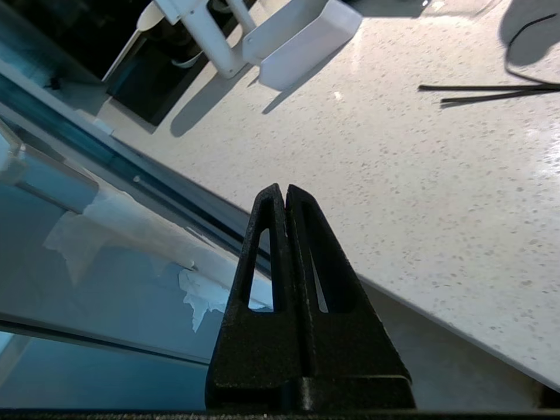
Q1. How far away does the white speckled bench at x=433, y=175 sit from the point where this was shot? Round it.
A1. About 15 in.

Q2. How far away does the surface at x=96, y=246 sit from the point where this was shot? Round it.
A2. About 5 in.

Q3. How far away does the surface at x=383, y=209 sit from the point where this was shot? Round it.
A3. About 16 in.

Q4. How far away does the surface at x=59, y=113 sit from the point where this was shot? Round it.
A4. About 29 in.

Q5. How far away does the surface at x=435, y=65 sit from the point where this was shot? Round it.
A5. About 18 in.

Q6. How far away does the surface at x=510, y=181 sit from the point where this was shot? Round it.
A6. About 14 in.

